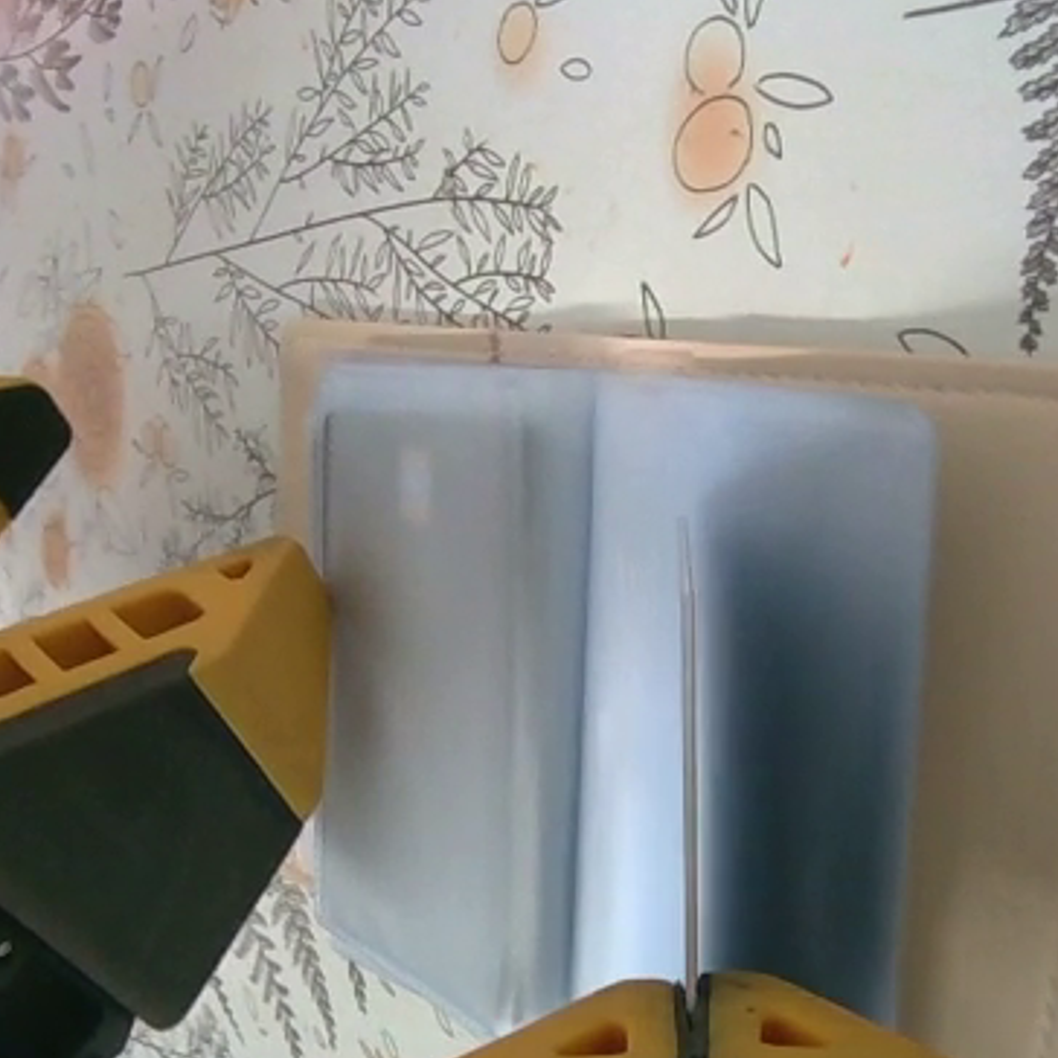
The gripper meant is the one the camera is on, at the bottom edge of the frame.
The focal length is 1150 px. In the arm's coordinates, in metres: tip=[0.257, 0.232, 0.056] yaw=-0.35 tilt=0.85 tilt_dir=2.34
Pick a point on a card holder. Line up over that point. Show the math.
Card holder: pixel (1036, 655)
Spot straight below the gripper: (977, 906)
Gap right in the image ≈ 0.006 m
Gap up in the image ≈ 0.028 m
Image right, in the arm's axes = (cos(yaw), sin(yaw)) = (cos(-0.35), sin(-0.35)) = (0.939, -0.343)
Image up, in the arm's axes = (-sin(yaw), cos(yaw)) = (0.343, 0.939)
Move = gap right * image right + gap up * image up = 0.006 * (0.939, -0.343) + 0.028 * (0.343, 0.939) = (0.015, 0.024) m
Goal = tip + move = (0.257, 0.232) + (0.015, 0.024) = (0.272, 0.256) m
Distance to move = sqrt(0.015^2 + 0.024^2) = 0.028 m
Already lined up (within 0.02 m)? 0.028 >= 0.02, so no
